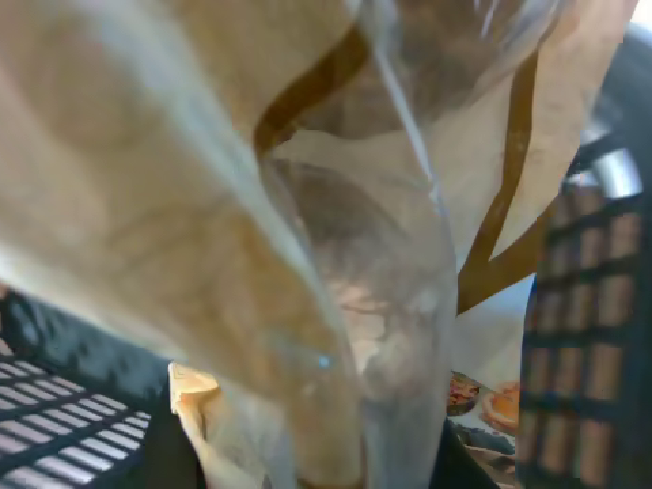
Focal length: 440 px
camera to point (596, 298) longer than camera to point (628, 368)? Return a boolean. -> True
